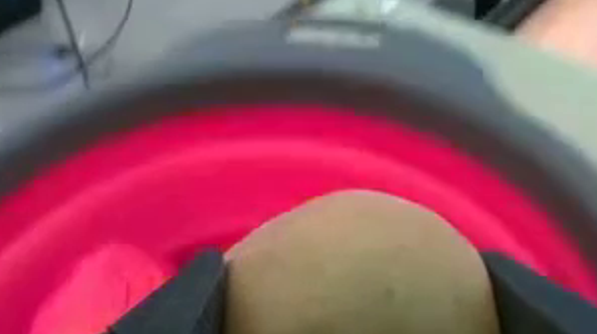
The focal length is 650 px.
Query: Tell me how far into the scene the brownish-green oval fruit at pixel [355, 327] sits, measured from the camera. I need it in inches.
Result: 3.4 inches
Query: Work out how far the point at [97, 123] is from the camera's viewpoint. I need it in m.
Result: 0.200 metres
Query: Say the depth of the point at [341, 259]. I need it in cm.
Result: 9.2 centimetres
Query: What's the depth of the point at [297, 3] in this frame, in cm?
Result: 221.2 centimetres
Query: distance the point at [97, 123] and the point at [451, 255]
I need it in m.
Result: 0.138 metres
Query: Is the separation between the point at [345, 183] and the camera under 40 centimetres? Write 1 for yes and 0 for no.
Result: 1
